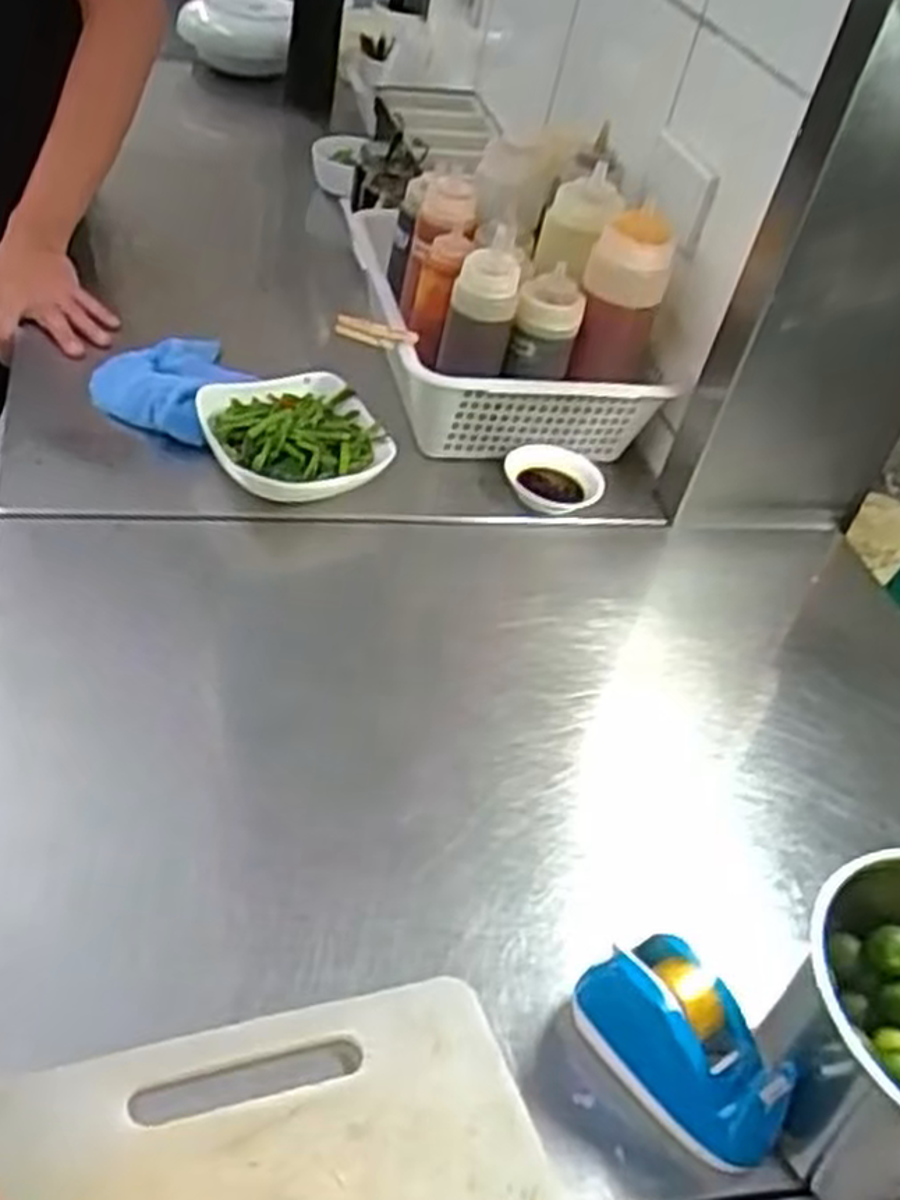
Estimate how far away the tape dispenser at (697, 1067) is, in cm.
56.2
